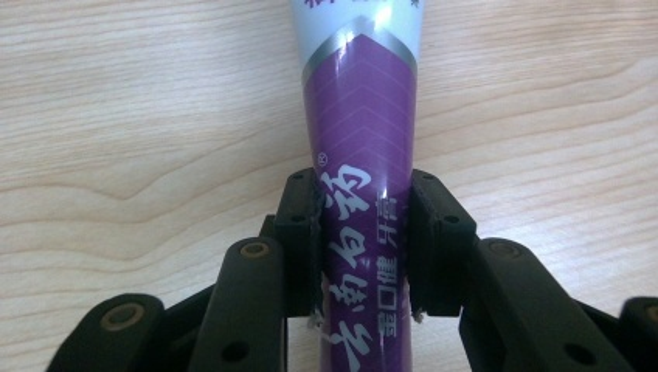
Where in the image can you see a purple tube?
(360,155)

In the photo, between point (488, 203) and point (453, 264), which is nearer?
point (453, 264)

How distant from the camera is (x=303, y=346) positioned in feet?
0.440

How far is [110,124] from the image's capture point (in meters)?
0.136

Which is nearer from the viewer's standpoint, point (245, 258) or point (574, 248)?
point (245, 258)

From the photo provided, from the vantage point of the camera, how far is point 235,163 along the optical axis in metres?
0.138

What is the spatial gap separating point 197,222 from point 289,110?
6.0cm

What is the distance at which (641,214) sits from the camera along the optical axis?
0.475 feet

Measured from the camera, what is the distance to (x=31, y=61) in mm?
134

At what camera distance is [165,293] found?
0.138m

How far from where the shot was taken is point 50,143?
0.135 meters

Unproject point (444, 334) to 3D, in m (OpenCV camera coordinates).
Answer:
(0.050, 0.063, 0.142)

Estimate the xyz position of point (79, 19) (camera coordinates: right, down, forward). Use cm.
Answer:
(-10.0, -6.7, 13.4)

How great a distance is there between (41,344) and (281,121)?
134 millimetres

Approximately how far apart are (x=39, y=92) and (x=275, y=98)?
0.312ft

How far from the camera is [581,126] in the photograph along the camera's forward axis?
143mm

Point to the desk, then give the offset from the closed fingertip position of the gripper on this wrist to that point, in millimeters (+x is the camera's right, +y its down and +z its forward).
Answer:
[117,117], offset (-97, -35, 24)

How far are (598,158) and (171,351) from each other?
172 mm
